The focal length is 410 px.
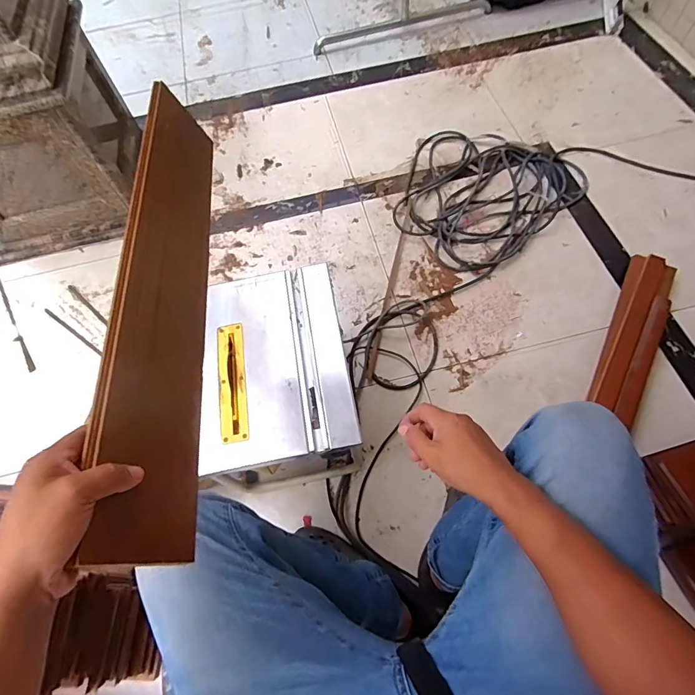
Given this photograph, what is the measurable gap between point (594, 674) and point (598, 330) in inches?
33.44

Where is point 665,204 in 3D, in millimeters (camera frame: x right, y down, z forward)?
(912, -409, 1184)

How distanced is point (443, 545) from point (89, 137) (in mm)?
1272

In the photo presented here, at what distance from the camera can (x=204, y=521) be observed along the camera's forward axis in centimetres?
52.8

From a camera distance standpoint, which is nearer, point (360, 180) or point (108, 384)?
point (108, 384)

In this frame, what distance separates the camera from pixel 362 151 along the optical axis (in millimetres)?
1394

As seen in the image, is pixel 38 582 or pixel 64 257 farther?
pixel 64 257

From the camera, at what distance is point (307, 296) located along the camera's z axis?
838 millimetres

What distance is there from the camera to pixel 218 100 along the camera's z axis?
1.546 m

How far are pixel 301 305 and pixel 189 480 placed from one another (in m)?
0.460

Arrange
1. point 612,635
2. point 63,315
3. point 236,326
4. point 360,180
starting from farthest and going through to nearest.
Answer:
1. point 360,180
2. point 63,315
3. point 236,326
4. point 612,635

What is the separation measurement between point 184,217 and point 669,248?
4.177ft

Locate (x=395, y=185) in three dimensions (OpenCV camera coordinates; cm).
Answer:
(15.1, -51.2, 130.4)

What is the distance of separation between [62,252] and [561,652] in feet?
4.999

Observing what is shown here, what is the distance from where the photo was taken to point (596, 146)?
1.375 m

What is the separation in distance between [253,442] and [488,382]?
1.955 ft

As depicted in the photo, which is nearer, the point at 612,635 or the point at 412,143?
the point at 612,635

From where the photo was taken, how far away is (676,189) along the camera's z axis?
1.192m

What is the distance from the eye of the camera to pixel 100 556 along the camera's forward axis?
0.335 meters

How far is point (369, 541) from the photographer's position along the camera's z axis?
0.873 meters

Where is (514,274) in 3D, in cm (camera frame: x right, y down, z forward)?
(46.1, -20.1, 113.8)

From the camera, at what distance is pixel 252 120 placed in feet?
4.855

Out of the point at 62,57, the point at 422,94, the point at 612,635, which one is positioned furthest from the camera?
the point at 422,94
